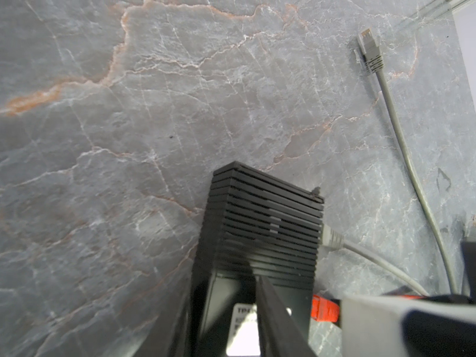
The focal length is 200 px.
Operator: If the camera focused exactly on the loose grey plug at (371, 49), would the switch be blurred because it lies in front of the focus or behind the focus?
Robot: in front of the focus
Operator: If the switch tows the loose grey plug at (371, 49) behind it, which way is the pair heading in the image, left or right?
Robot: left
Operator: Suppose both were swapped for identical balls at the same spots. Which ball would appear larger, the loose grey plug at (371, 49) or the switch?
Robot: the switch
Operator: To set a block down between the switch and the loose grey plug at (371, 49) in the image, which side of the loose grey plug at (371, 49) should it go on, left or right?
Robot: left
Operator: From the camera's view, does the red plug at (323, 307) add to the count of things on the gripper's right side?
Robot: yes
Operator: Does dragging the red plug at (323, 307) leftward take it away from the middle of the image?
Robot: no
